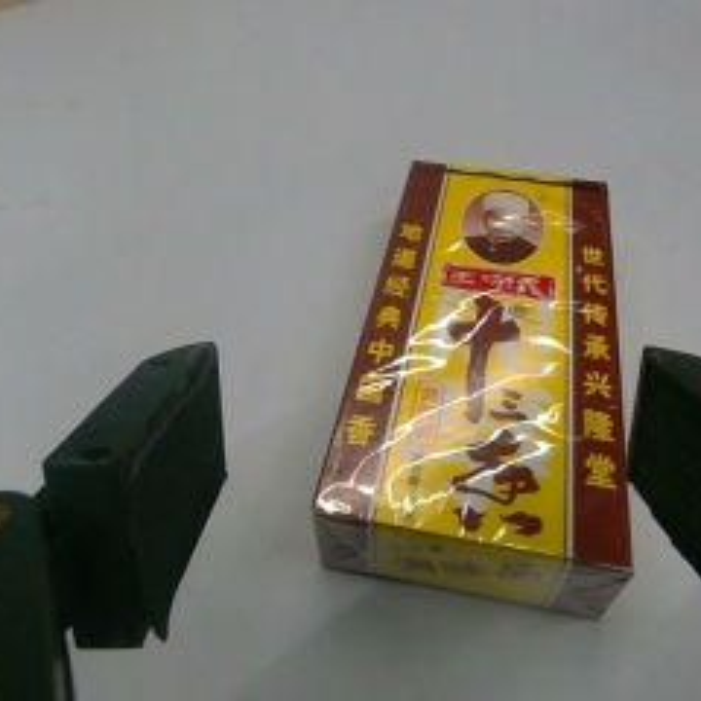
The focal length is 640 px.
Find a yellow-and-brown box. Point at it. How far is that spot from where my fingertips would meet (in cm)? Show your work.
Where the fingertips would meet: pixel (419, 392), depth ~ 11.4 cm
Yellow-and-brown box: pixel (471, 500), depth ~ 11.8 cm
Ahead = object depth - fingertip depth = 11.8 - 11.4 = 0.4 cm
Right of the fingertips ~ 1.0 cm
Down from the fingertips ~ 2.0 cm
Distance = sqrt(ahead**2 + right**2 + down**2) = sqrt(0.4**2 + 1.0**2 + 2.0**2) = 2.3 cm
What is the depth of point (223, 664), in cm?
12.2
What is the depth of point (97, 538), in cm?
6.8
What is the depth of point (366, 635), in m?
0.125
